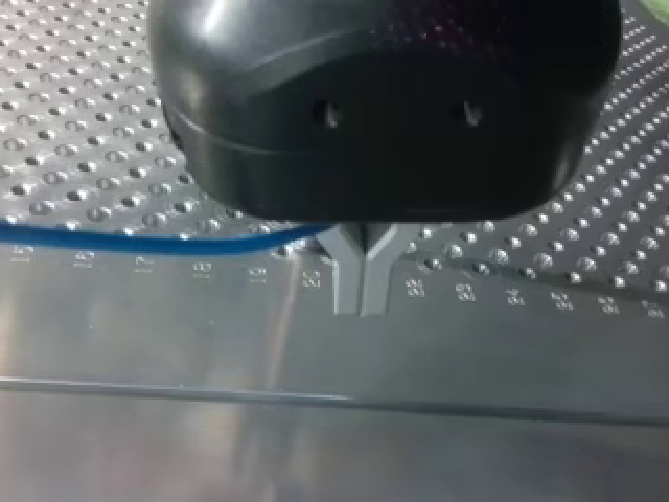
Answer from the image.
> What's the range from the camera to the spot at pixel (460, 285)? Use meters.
0.247 meters.
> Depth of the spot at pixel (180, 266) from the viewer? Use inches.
8.8 inches.
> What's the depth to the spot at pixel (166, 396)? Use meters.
0.181 meters.
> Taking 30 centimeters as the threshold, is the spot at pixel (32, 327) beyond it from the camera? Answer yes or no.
No.
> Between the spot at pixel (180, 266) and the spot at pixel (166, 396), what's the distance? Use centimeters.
5.6 centimeters.
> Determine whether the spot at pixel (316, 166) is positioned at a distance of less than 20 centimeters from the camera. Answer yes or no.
Yes.
